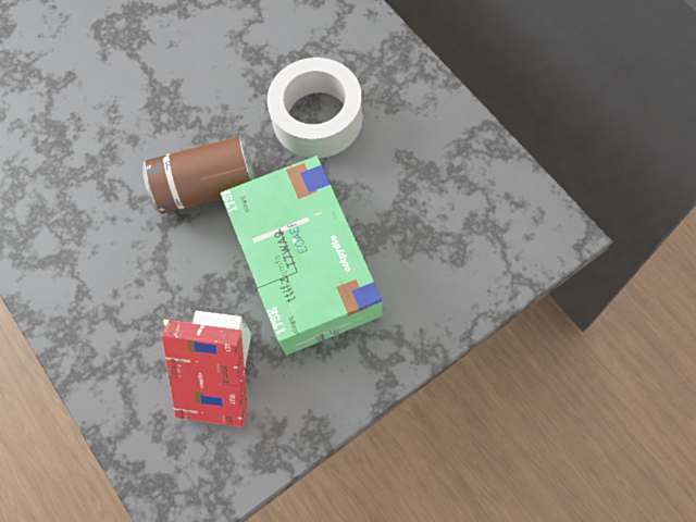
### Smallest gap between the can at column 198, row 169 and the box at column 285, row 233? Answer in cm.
0.6

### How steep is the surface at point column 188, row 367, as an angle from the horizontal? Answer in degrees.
59

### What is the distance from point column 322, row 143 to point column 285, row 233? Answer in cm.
13.5

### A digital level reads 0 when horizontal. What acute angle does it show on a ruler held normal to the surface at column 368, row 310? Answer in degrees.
1

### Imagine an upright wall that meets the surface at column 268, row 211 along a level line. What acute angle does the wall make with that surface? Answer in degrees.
90

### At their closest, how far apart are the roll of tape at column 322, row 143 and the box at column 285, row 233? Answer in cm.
3.0

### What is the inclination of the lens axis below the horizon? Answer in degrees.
69

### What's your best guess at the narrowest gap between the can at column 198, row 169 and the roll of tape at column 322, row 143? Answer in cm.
4.1

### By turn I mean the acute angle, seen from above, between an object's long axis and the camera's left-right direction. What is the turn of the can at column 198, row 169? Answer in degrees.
15

